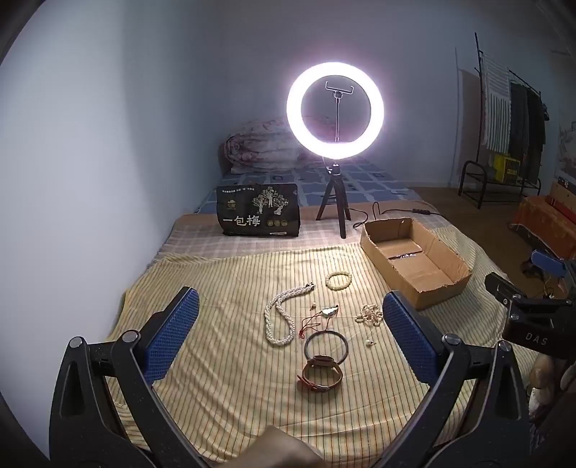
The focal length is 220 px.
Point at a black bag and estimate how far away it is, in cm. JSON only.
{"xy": [255, 208], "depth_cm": 61.5}
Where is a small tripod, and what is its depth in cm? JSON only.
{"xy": [337, 182], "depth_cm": 60.2}
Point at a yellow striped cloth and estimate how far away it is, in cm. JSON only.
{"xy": [229, 384], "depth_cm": 26.8}
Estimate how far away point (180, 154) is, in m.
0.760
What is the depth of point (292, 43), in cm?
124.2
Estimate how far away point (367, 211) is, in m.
0.753
